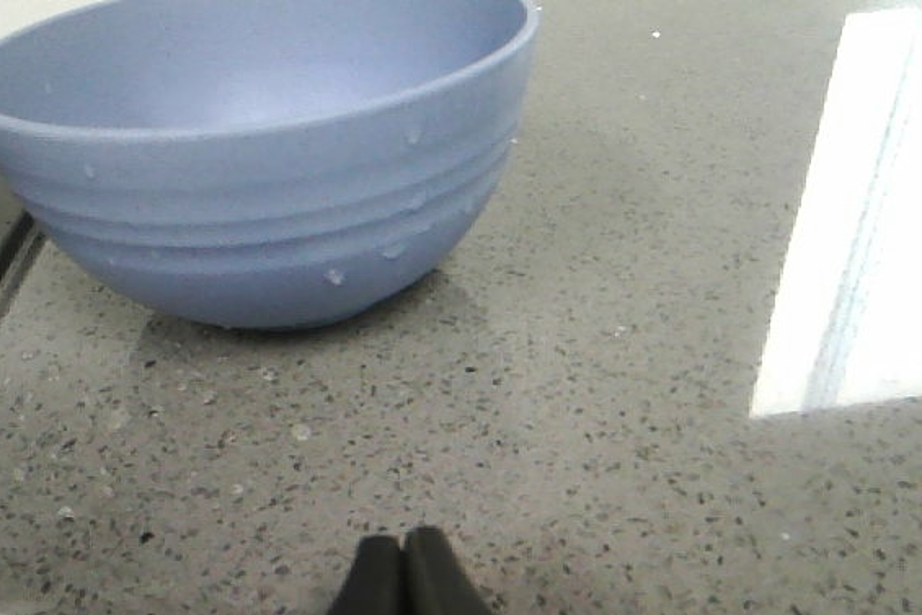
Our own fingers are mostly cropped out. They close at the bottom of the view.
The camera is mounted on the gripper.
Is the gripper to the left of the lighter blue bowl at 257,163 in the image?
No.
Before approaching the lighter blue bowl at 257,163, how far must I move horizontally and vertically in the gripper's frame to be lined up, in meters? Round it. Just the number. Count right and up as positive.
[-0.03, 0.05]
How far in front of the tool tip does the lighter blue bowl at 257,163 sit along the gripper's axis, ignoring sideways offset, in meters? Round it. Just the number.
0.07
